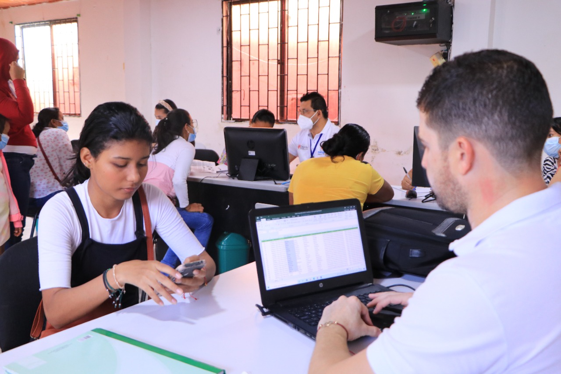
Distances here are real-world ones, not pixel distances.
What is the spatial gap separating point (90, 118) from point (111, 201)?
0.90 ft

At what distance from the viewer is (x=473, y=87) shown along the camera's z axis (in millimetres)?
758

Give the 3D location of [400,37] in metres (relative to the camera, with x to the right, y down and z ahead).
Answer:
(1.06, -1.33, 4.31)

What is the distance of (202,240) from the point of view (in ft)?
11.6

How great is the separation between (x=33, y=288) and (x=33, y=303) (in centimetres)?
4

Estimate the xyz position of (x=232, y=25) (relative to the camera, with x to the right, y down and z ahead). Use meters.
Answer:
(-0.60, -1.99, 5.99)

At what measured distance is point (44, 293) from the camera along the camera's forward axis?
1.33 metres

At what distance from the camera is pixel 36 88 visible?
8.11 m

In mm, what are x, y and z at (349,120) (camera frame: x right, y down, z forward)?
(736, -706, 5184)

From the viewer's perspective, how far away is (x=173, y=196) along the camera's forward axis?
3590 millimetres

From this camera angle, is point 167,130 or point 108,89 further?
point 108,89

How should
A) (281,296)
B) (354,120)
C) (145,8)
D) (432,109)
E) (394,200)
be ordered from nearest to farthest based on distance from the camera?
1. (432,109)
2. (281,296)
3. (394,200)
4. (354,120)
5. (145,8)

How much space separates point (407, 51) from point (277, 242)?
389 cm

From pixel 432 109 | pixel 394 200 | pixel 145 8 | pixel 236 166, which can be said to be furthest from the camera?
pixel 145 8

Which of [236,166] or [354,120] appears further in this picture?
[354,120]

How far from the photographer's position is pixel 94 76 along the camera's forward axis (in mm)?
7180

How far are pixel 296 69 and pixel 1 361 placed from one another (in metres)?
4.88

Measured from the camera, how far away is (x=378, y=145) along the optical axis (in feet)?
16.5

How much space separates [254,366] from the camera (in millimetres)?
1032

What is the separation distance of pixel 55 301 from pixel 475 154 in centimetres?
111

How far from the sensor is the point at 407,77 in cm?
477

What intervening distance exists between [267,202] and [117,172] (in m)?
1.96

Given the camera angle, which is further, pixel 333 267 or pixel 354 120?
pixel 354 120
